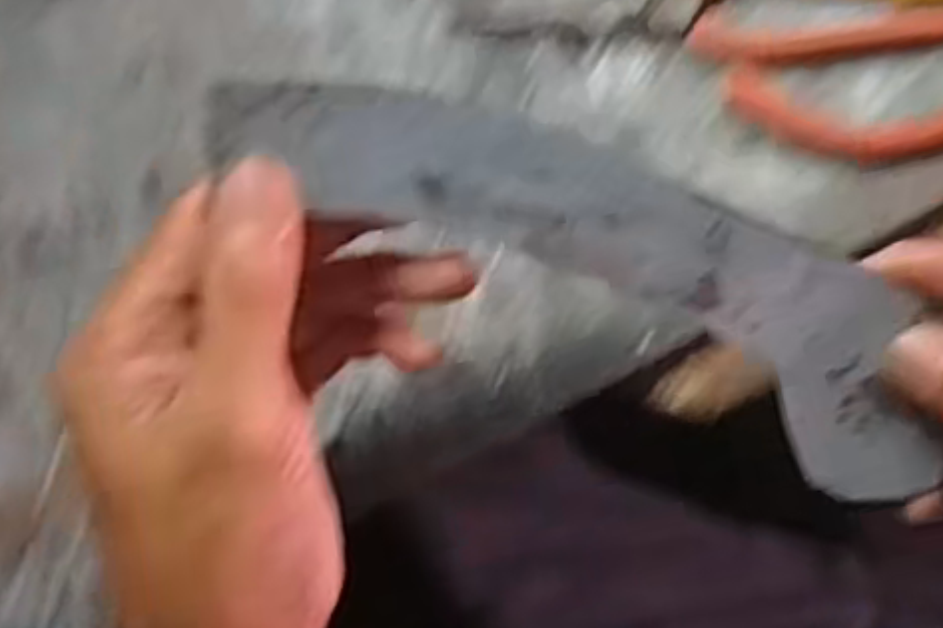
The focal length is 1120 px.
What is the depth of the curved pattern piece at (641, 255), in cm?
28.8
